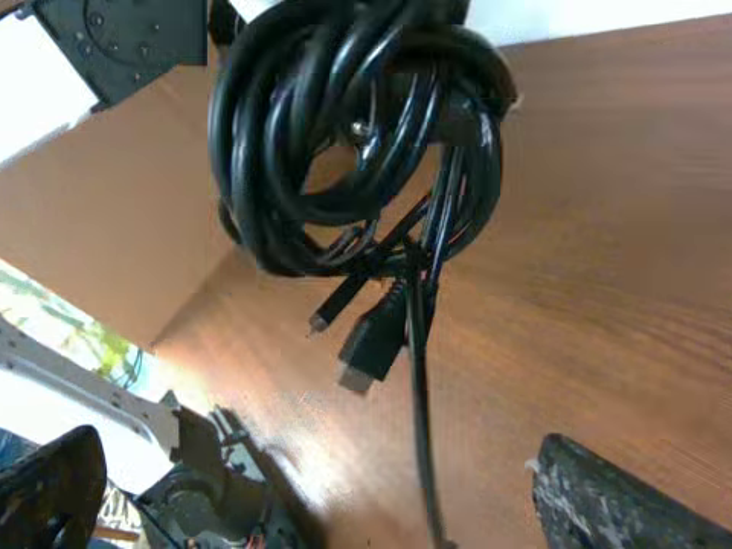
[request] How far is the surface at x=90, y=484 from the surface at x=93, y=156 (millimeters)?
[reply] About 877 mm
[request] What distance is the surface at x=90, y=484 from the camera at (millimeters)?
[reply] About 85 mm
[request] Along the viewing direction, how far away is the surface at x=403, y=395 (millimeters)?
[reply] About 535 mm
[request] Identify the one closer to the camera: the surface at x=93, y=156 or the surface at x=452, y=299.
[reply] The surface at x=452, y=299
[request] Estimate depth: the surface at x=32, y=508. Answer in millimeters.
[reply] About 68 mm
